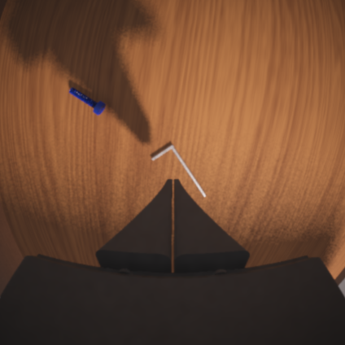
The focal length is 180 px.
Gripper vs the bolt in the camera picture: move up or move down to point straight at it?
up
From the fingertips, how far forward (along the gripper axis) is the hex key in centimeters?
about 2.9 cm
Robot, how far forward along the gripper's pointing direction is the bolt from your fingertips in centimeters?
about 2.1 cm
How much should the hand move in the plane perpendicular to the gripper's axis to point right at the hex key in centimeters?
right by 0.9 cm, up by 0.7 cm
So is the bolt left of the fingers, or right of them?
left
